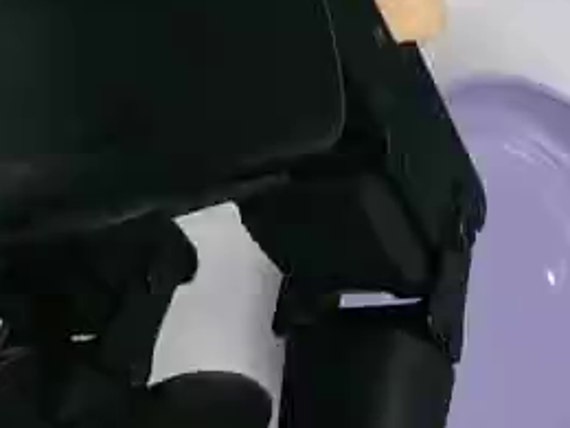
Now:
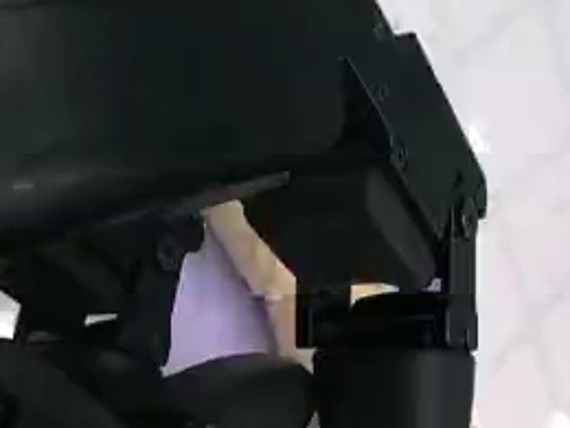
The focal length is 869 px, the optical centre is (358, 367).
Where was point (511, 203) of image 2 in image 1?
out of view
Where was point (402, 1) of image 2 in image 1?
out of view
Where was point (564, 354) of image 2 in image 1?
out of view
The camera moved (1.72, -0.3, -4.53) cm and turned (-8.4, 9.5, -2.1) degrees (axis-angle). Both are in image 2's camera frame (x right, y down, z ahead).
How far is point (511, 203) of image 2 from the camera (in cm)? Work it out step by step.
In image 1: out of view, so can't triangulate
Depth ≈ 49.6 cm
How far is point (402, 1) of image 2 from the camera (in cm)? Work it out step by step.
In image 1: out of view, so can't triangulate
Depth ≈ 40.6 cm
